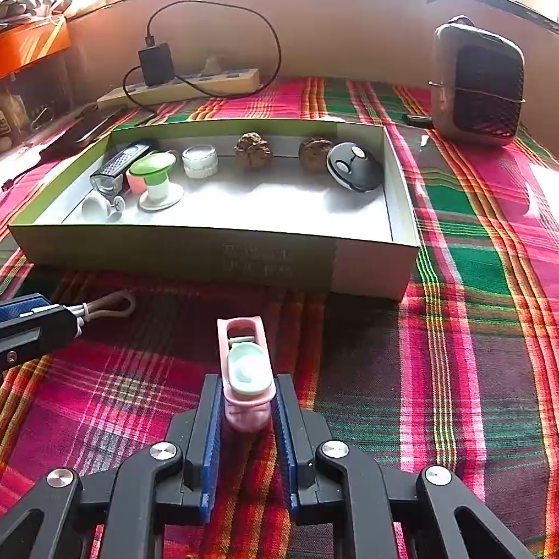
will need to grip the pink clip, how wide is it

1.7 cm

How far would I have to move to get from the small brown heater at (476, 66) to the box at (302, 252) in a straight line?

29.7 cm

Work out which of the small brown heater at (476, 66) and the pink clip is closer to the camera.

the pink clip

